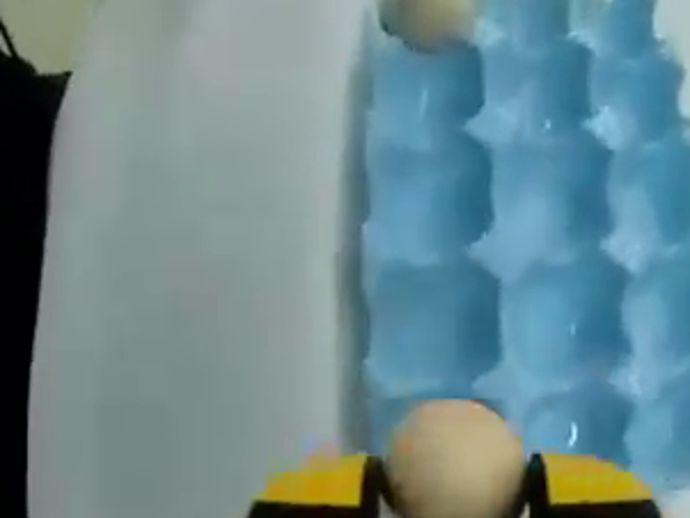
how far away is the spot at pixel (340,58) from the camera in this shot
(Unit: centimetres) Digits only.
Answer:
24
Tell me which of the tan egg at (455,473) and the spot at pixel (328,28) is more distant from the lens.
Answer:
spot at pixel (328,28)
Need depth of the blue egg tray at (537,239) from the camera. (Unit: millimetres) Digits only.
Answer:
166
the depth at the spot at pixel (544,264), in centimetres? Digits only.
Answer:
16
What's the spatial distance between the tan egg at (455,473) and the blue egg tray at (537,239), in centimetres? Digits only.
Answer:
10
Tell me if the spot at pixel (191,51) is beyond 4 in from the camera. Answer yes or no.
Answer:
yes
